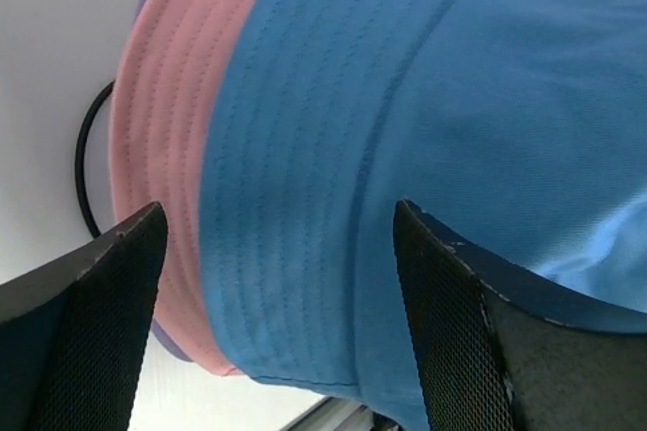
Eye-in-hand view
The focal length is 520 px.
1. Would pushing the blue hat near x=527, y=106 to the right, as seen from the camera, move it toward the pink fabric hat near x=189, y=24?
no
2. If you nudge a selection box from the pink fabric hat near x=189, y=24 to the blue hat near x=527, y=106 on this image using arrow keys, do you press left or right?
right
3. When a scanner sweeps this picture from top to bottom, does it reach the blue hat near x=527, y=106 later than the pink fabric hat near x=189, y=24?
yes
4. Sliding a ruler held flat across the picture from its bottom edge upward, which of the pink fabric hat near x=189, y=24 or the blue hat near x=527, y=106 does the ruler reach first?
the blue hat
